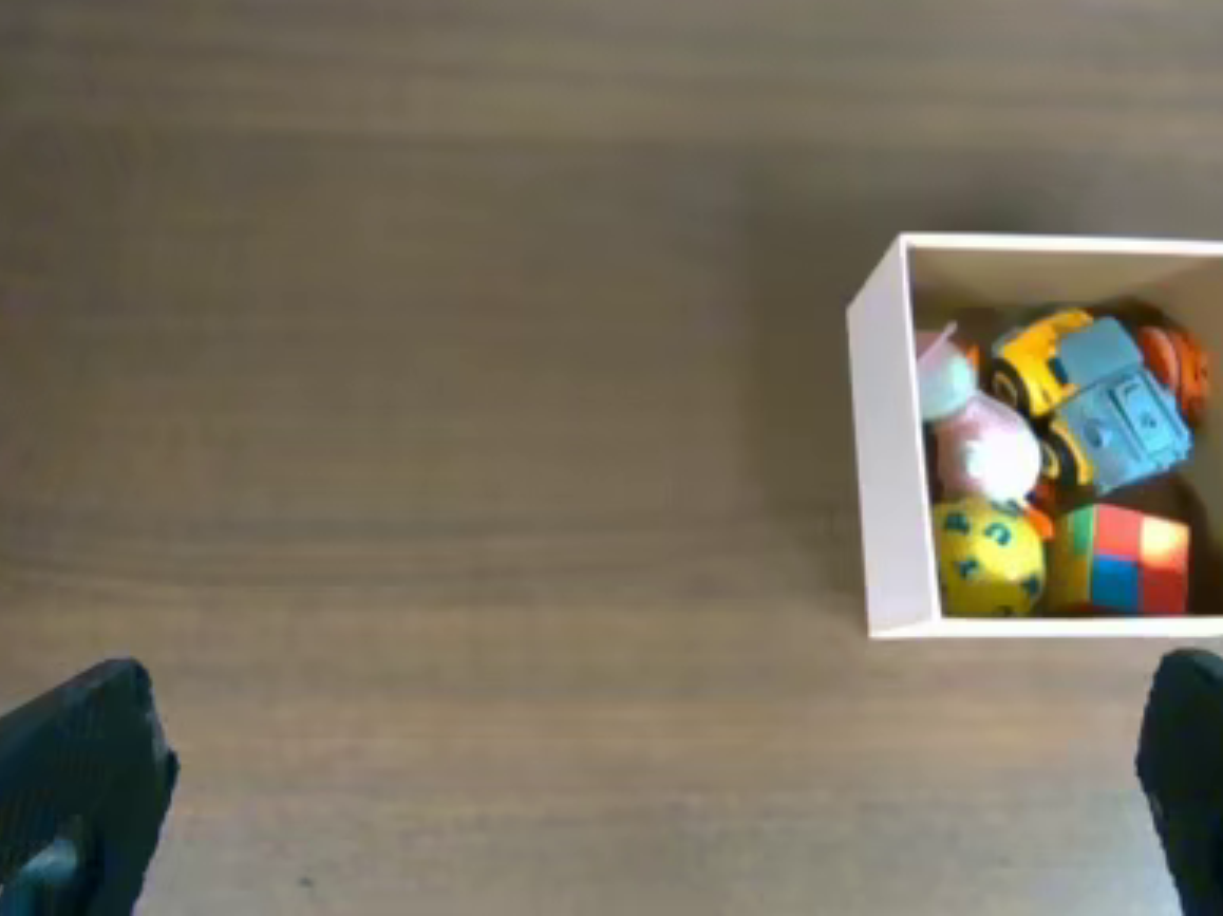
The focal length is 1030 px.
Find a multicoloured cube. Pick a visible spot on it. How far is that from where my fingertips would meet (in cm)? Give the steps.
Where the fingertips would meet: pixel (655, 712), depth ≈ 9.5 cm
Multicoloured cube: pixel (1116, 549), depth ≈ 50.9 cm
Forward = object depth − fingertip depth = 50.9 − 9.5 = 41.4 cm
Right of the fingertips ≈ 22.5 cm
Down from the fingertips ≈ 6.6 cm
Straight-line distance = √(forward² + right² + down²) = √(41.4² + 22.5² + 6.6²) = 47.6 cm
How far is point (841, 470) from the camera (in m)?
0.567
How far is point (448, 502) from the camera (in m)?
0.545
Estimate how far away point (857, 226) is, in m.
0.619
